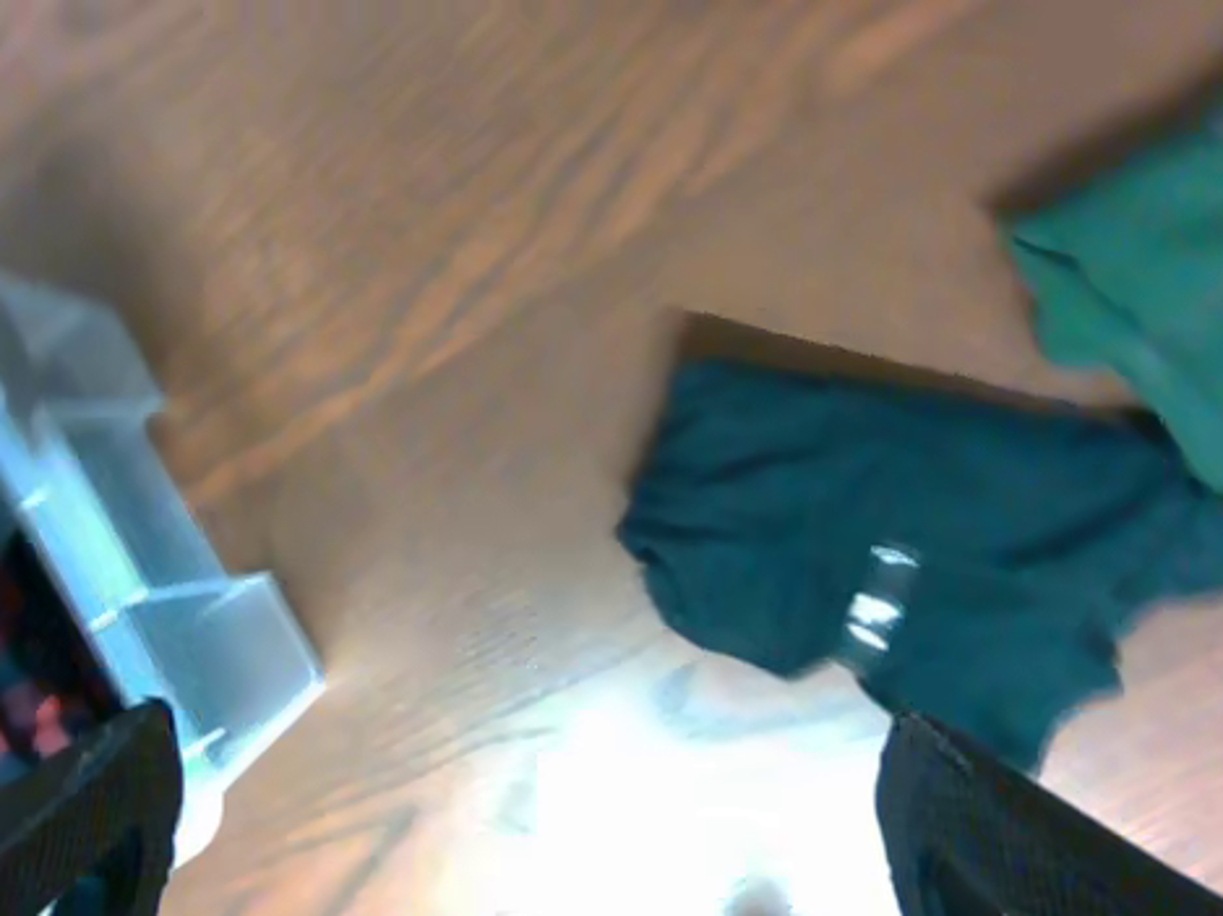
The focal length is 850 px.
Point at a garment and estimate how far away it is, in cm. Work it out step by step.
Position in the image: (1049, 523)
Edges: (655, 436), (1136, 616)
Size in the image = √((1136 − 655)² + (616 − 436)²) = 514 px
Actual size ≈ 20.5 cm
Distance = focal length × actual size ÷ size in the image = 850 × 20.5 ÷ 514 = 33.9 cm
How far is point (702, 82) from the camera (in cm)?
37.2
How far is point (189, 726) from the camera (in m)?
0.307
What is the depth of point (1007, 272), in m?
0.350
